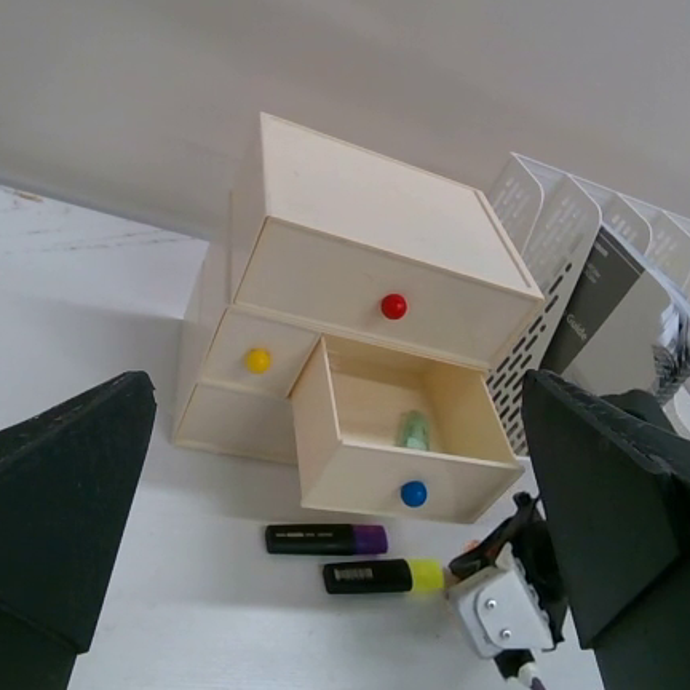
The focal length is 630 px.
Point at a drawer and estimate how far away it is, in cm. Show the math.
Location: (355, 393)
Edges: (295, 419), (506, 442)
Span in the image = √((506 − 295)² + (442 − 419)²) = 212 px
Real span ≈ 16.5 cm
Distance from the camera = focal length × real span / span in the image = 630 × 16.5 / 212 = 49.0 cm
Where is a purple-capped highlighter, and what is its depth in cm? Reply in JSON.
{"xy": [283, 539], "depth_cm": 49.4}
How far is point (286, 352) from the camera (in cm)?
47.8
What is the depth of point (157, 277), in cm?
68.8
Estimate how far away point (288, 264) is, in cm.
42.6
